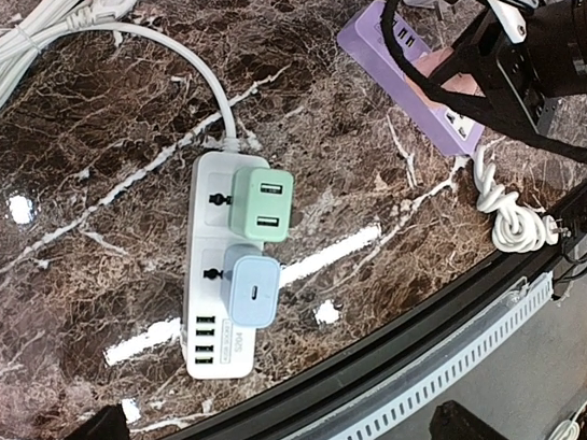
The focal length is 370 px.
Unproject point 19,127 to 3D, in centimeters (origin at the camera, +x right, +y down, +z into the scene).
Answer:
(-19.2, -6.8, 20.6)

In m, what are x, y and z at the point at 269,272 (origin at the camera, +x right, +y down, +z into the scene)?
(-0.013, 0.030, 0.206)

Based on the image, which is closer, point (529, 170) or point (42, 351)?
point (42, 351)

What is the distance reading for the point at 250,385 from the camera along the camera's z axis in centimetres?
28.6

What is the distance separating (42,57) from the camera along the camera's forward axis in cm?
20.7

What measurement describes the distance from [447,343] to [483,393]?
13.0 centimetres

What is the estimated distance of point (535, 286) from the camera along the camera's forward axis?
16.54 inches

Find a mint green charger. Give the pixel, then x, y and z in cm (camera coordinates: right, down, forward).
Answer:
(264, 203), at (-1.6, -0.9, 20.0)

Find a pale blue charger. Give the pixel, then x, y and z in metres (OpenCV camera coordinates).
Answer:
[253, 287], at (-0.022, 0.038, 0.204)

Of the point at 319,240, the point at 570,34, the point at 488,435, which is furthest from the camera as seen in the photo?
the point at 319,240

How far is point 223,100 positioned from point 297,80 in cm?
6.5

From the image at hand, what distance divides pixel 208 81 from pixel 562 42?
8.99 inches

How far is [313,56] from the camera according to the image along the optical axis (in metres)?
0.282

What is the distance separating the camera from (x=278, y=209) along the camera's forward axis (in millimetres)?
203

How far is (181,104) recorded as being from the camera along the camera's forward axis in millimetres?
249

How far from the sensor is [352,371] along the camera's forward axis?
322 millimetres

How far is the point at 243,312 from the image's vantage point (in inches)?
8.02

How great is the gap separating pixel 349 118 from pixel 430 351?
0.814 ft

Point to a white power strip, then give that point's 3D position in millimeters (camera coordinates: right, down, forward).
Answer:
(215, 352), at (-54, 92, 242)

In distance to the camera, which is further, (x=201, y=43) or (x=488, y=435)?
(x=201, y=43)
